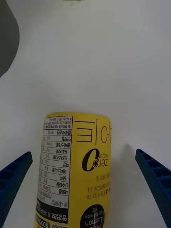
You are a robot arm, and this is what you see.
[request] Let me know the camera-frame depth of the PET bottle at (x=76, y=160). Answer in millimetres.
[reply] 102mm
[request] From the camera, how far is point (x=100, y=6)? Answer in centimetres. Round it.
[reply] 20cm
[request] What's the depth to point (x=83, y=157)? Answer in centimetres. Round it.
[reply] 10cm
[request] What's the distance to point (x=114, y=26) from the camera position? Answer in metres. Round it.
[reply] 0.19m
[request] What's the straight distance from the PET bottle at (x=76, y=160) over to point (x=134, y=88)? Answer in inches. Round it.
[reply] 4in
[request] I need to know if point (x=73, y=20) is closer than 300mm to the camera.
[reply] yes
